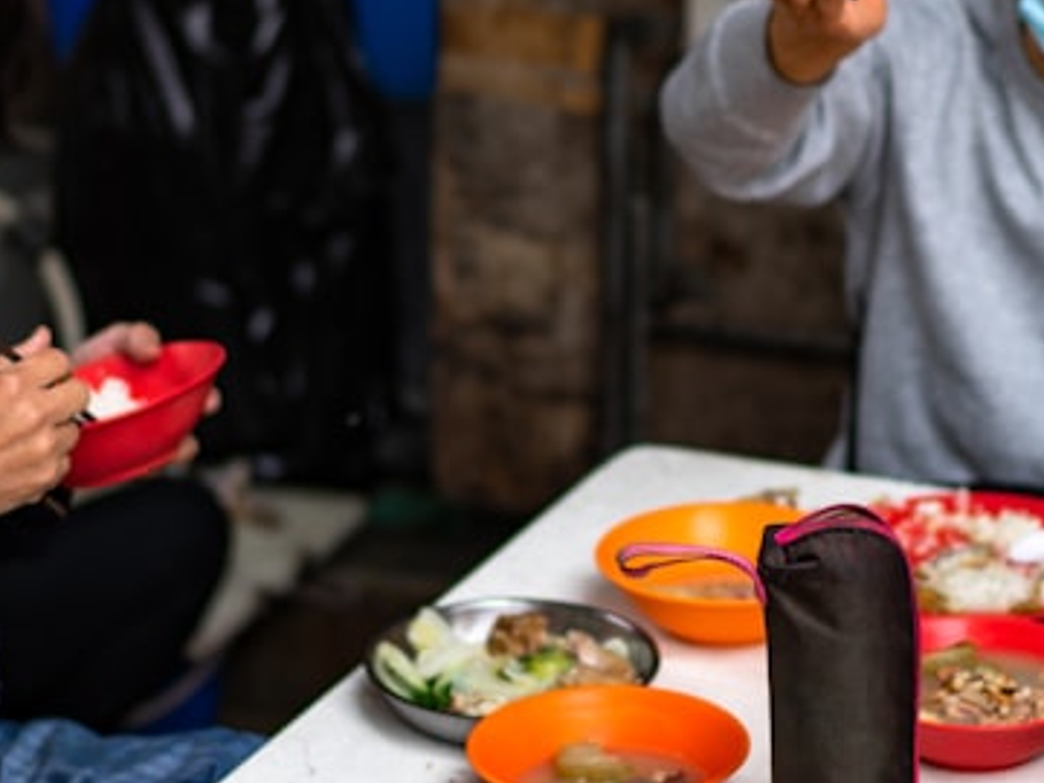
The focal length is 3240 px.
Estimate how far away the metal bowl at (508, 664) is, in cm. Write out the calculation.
Opposite edges: (382, 701), (629, 620)
Actual size ≈ 23.5 cm
Size in the image = √((629 − 382)² + (701 − 620)²) = 260 px
Distance = focal length × actual size / size in the image = 3240 × 23.5 / 260 = 292.8 cm
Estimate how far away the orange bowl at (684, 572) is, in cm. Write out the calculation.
Opposite edges: (596, 566), (800, 512)
Actual size ≈ 20.0 cm
Size in the image = √((800 − 596)² + (566 − 512)²) = 211 px
Distance = focal length × actual size / size in the image = 3240 × 20.0 / 211 = 307.1 cm
